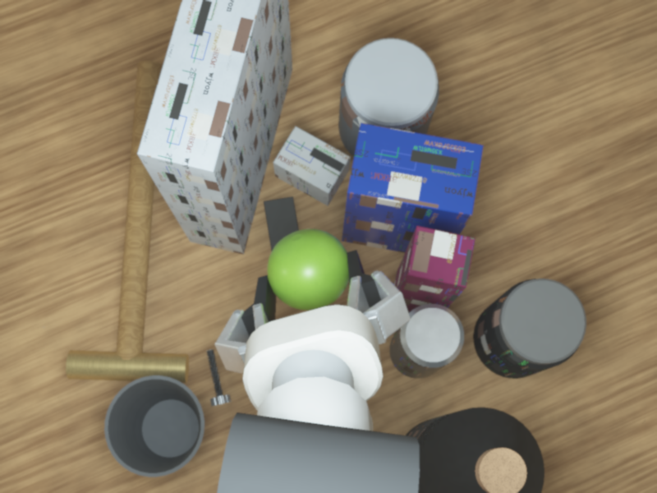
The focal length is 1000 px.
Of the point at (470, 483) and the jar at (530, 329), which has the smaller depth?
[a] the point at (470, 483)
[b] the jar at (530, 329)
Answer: a
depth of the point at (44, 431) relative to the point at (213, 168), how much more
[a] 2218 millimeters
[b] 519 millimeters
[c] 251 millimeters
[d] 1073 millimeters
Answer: c
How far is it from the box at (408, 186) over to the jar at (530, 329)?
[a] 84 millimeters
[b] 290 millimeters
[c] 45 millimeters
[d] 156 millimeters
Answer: d
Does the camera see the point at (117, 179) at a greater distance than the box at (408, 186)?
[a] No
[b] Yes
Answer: b
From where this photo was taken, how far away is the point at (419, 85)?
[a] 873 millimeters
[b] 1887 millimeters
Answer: a
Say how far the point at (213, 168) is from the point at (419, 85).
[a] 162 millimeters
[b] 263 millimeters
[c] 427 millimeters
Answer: b
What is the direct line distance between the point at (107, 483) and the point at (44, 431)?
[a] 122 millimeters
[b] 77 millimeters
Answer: b
